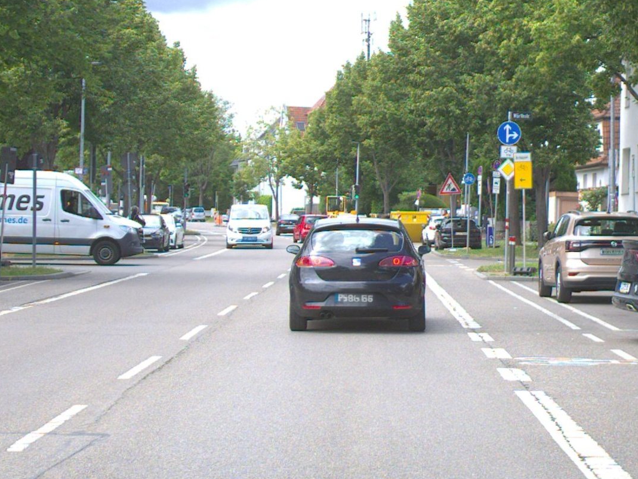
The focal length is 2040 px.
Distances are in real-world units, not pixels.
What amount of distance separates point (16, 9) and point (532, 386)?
25.9 m

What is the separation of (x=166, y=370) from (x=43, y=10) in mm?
25592

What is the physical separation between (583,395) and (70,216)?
40968mm

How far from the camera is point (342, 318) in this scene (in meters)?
25.1

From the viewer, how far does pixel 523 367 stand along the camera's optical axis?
1976 centimetres

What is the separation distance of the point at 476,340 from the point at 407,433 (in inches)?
394

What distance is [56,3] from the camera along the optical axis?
1694 inches

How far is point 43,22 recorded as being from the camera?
141 ft

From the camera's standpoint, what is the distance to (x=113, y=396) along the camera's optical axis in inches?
658

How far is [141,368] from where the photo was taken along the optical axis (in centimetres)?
1935

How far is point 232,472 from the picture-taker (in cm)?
1192

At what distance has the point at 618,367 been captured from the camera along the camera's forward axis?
19963 millimetres

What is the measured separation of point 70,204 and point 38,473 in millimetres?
45459

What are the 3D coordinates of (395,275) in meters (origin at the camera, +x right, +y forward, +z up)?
(0.93, 24.82, -0.43)

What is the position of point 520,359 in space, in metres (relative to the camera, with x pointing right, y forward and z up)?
(2.05, 20.80, -1.22)

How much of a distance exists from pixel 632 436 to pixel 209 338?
10.9 m

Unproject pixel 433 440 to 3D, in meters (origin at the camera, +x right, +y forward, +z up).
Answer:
(0.75, 13.47, -1.32)

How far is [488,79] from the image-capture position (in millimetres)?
68529
